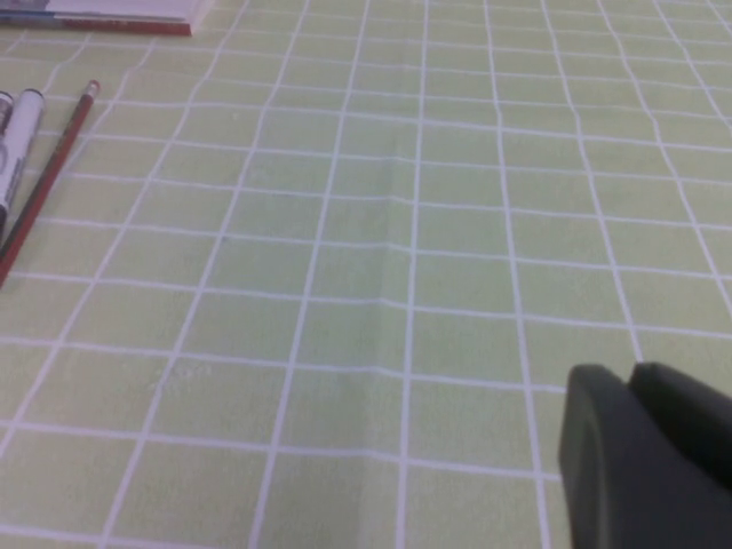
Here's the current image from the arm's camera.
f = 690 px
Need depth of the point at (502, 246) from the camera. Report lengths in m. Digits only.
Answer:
0.338
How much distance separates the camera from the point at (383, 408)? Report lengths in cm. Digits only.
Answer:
26.3
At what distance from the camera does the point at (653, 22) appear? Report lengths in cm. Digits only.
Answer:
55.0
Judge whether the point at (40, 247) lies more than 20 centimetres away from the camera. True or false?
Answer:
true
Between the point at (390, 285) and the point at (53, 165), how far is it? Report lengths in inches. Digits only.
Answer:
7.7
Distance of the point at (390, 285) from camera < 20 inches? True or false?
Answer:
true
